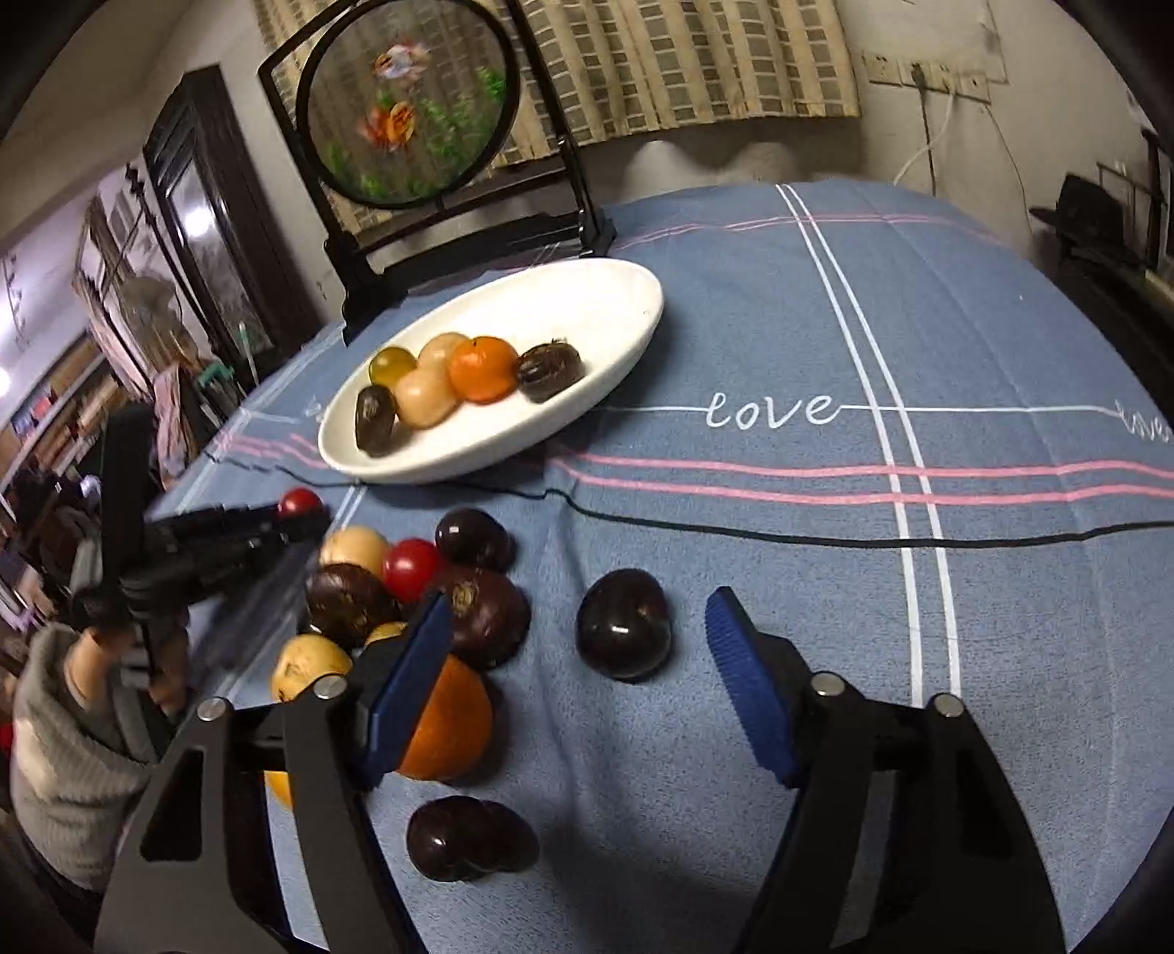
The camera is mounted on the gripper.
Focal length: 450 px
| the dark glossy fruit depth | 130 millimetres |
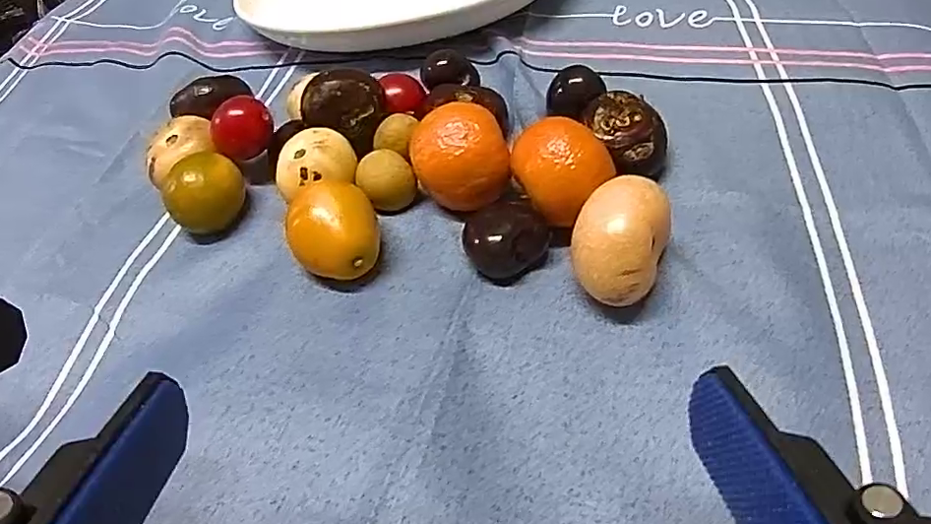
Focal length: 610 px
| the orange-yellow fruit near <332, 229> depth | 226 millimetres |
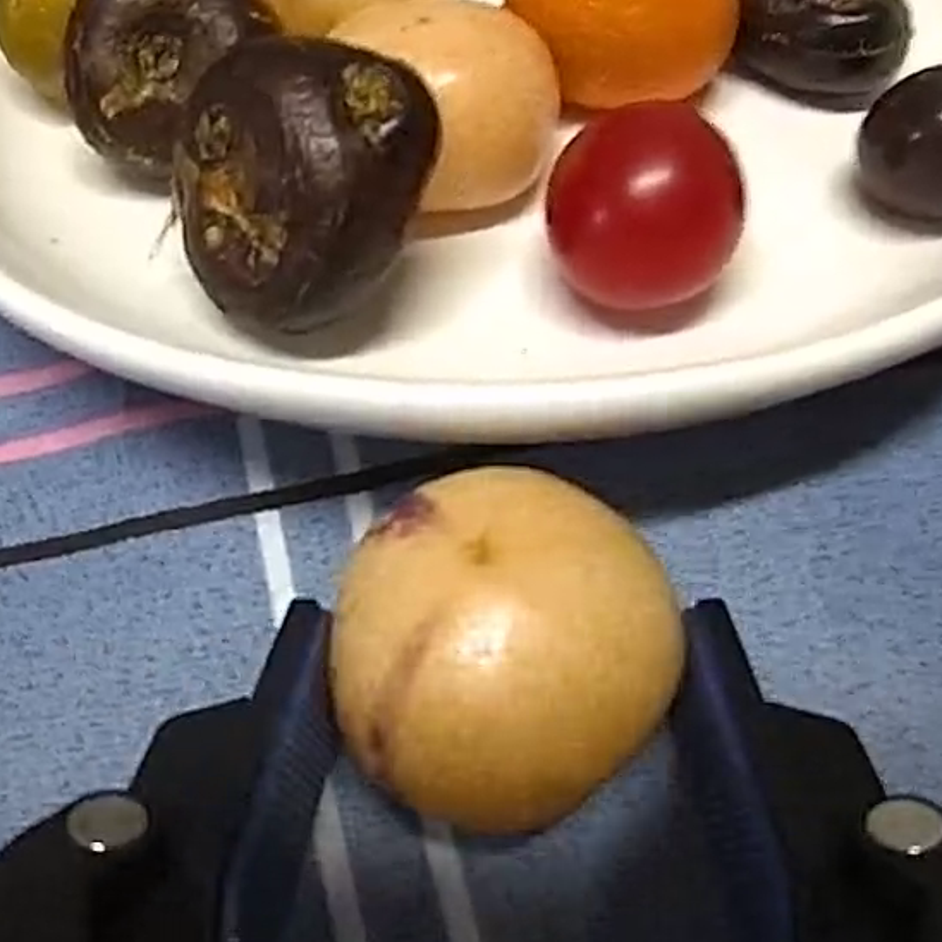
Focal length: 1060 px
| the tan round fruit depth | 105 millimetres |
